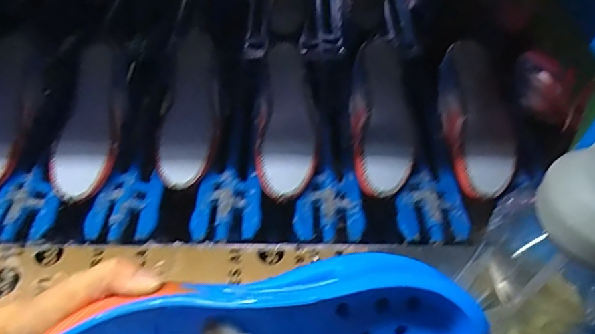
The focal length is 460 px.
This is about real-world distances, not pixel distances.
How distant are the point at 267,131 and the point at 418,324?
43.0 centimetres

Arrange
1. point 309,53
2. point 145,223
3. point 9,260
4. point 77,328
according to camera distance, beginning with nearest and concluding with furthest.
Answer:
1. point 77,328
2. point 9,260
3. point 145,223
4. point 309,53

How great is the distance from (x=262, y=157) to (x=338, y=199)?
12.3cm

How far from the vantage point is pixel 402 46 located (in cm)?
89.8

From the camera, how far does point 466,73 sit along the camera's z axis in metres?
0.695

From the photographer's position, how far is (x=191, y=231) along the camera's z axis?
0.628 m

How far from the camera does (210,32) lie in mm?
893

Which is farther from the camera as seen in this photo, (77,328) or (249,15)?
(249,15)

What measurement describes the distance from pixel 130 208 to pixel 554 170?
0.531 metres

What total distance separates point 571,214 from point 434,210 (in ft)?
1.169

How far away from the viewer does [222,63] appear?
2.974 feet

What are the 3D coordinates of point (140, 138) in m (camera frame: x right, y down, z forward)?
(-0.245, -0.044, 0.717)

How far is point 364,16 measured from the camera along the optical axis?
0.864m

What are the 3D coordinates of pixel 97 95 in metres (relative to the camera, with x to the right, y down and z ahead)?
(-0.304, -0.109, 0.702)

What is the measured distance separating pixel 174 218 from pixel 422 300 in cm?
45.1

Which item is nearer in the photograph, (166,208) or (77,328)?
(77,328)

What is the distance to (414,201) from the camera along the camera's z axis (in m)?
0.653

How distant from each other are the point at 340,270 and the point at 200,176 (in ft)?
1.463

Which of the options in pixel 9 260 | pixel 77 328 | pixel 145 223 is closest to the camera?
pixel 77 328

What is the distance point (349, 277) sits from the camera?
0.844 ft

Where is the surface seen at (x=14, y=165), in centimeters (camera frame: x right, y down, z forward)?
(-41.6, -0.1, 67.7)

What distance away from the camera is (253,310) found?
0.803ft

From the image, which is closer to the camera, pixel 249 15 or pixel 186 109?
pixel 186 109
